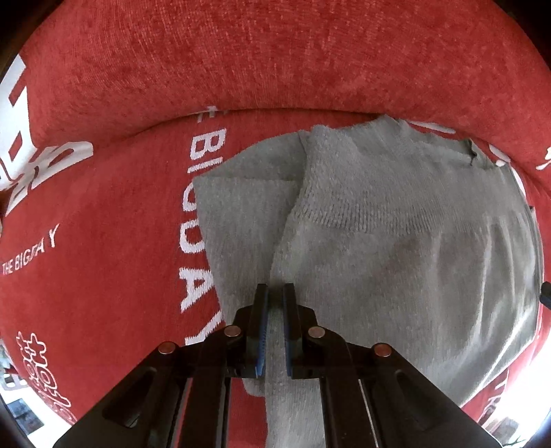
### Let me know the depth of the spot at 103,241. [inches] Just the number.
6.3

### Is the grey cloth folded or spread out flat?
The grey cloth is loosely folded, with layers overlapping.

### What depth would a depth sensor at the camera report for the surface at 213,284? [inches] Just the number.
5.9

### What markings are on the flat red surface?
White printed letters and line drawings

### Estimate depth: the spot at 275,62. [inches] Just the number.
4.4

### Does the gap between the lens and the surface at 383,139 exceed 14 inches? Reply YES or NO.
NO

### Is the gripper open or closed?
Nearly closed, with a small gap

